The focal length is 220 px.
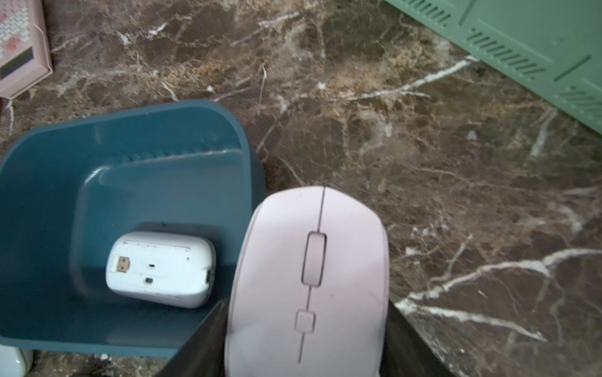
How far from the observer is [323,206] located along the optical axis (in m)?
0.080

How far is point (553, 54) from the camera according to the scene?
0.501ft

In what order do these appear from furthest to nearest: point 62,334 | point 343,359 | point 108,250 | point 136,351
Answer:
1. point 108,250
2. point 62,334
3. point 136,351
4. point 343,359

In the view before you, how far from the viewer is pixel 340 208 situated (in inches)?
3.14

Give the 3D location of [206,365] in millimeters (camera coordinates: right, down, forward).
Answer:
(-30, 52, 68)

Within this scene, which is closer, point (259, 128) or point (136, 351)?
point (136, 351)

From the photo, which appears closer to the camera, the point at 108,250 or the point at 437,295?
the point at 437,295

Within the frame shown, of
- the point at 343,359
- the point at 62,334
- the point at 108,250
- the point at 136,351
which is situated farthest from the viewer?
the point at 108,250

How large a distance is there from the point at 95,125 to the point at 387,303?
24.9 centimetres

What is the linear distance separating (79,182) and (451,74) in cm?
40.0

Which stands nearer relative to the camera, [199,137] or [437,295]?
[437,295]

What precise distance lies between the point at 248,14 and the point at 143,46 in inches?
5.59

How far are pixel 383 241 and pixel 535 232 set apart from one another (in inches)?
6.86

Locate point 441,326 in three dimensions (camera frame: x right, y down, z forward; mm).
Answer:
(109, 100, 169)

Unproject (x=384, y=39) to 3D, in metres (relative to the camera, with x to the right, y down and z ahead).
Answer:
(0.082, -0.136, 0.212)

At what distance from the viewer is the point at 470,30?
0.595 feet

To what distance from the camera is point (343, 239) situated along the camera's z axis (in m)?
0.077

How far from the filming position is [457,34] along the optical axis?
191 millimetres

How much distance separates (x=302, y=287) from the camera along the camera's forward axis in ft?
0.244

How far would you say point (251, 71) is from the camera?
23.6cm

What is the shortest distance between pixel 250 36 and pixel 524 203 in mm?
298

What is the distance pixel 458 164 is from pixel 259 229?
7.25 inches

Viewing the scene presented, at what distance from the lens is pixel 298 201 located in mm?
80
